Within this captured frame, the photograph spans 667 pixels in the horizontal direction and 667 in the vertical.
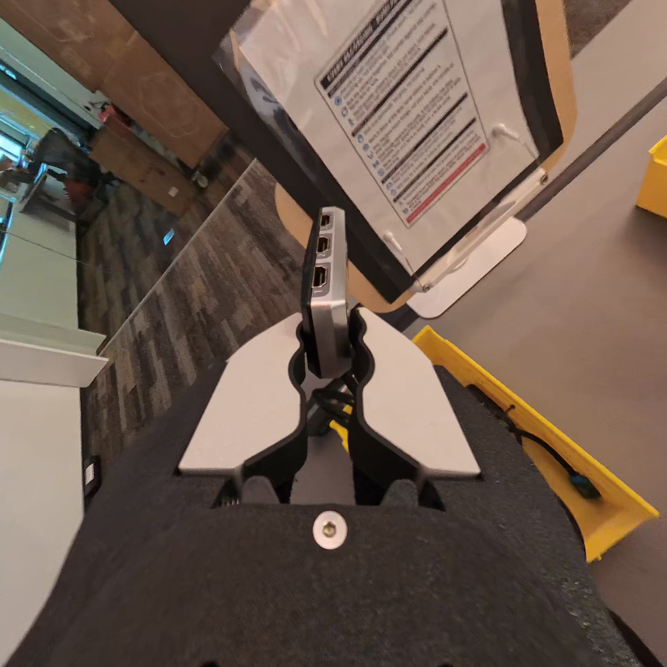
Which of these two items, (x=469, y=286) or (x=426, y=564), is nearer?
(x=426, y=564)

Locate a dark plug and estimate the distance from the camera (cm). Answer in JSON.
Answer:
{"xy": [581, 483], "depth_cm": 32.5}

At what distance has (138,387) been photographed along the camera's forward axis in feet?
7.625

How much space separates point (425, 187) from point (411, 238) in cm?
5.8

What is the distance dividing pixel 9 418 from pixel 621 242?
3.532 m

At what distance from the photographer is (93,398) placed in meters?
2.684

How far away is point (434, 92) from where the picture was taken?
0.274m

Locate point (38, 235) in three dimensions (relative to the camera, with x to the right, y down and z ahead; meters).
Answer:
(-4.036, -1.345, 3.822)

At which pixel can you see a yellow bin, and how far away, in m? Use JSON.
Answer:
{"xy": [556, 478], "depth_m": 0.360}

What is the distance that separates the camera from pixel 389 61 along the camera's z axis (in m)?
0.249

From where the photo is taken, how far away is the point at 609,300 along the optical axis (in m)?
0.389

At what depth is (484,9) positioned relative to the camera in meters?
0.249

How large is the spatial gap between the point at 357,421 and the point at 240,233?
2399 mm

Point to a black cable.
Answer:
(334,397)

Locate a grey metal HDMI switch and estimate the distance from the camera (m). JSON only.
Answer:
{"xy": [326, 288], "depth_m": 0.110}

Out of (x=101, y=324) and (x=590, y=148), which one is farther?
(x=101, y=324)

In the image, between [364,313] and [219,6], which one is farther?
[219,6]

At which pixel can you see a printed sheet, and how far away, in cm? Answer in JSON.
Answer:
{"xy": [397, 126], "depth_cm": 28.0}

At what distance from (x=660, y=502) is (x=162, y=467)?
0.506m

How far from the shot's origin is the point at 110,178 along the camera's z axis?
4212mm

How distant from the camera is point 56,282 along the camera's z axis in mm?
3482

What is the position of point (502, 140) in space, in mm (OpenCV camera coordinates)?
(195, -221, 322)
